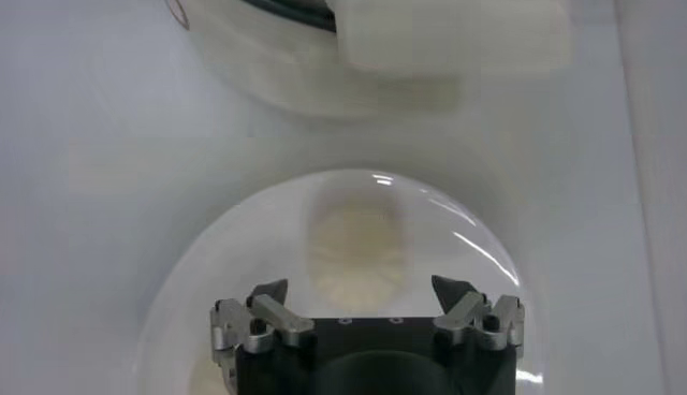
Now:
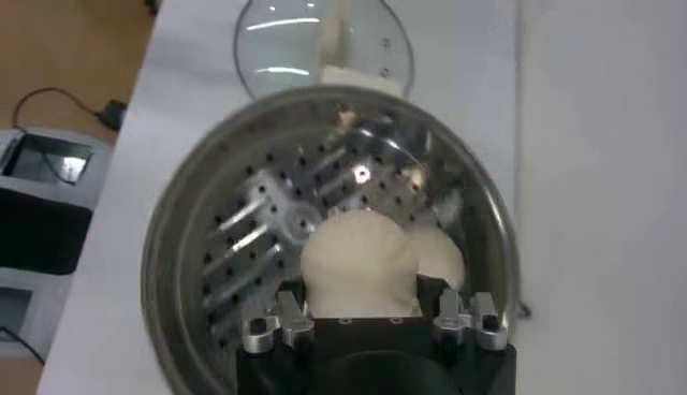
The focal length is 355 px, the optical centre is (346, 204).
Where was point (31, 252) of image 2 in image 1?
out of view
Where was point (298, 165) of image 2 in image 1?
out of view
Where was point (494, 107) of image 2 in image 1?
out of view
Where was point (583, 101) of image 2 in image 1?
out of view
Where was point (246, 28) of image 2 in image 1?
out of view
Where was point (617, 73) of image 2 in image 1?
out of view
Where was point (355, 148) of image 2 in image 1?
out of view
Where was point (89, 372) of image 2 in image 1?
[12, 154]
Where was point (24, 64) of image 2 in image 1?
out of view
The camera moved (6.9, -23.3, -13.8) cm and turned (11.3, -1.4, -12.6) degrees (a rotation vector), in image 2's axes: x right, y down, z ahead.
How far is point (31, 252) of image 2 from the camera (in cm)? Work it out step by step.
Same point in image 1: out of view, so can't triangulate
Estimated depth: about 80.2 cm
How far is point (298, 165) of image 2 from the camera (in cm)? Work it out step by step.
Same point in image 1: out of view, so can't triangulate
Estimated depth: about 36.0 cm
